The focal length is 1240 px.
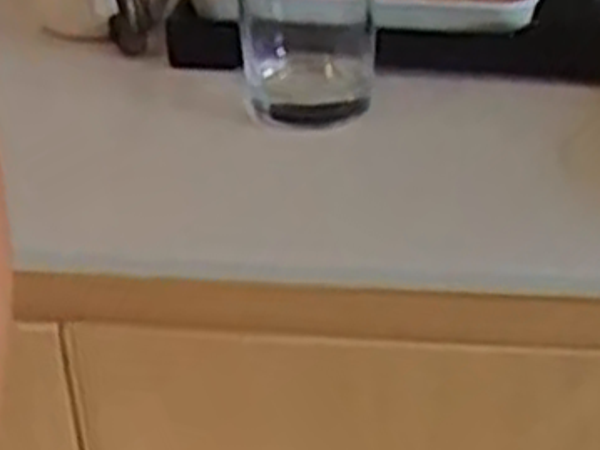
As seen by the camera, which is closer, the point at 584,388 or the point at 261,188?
the point at 584,388

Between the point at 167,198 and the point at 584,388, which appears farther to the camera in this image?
the point at 167,198

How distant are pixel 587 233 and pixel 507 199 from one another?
51mm

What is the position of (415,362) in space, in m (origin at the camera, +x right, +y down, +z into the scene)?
(0.057, 0.068, 0.607)

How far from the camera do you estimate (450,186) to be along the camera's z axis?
653 mm

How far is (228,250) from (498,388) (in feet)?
0.690

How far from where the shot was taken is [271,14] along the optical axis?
0.675 m

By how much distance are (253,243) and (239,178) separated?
0.039 m

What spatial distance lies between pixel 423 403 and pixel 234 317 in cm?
11.1

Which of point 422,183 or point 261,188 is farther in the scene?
point 261,188

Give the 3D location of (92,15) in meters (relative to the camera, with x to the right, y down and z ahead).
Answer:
(-0.118, -0.119, 0.737)

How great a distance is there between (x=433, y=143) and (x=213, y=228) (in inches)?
5.93

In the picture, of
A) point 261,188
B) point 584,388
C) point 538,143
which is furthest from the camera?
point 261,188

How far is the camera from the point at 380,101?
2.275 feet

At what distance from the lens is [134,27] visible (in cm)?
72.9

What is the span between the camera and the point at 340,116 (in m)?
0.681

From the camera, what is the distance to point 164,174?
0.761 meters

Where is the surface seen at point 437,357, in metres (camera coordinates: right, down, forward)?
(0.067, 0.064, 0.599)

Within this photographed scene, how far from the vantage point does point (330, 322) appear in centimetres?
58.9

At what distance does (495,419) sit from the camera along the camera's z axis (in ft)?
1.987

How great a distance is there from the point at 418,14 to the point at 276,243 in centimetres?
15.8

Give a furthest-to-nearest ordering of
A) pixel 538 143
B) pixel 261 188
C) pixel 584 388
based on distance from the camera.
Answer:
pixel 261 188 > pixel 538 143 > pixel 584 388

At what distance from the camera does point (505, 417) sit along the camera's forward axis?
60.3 cm
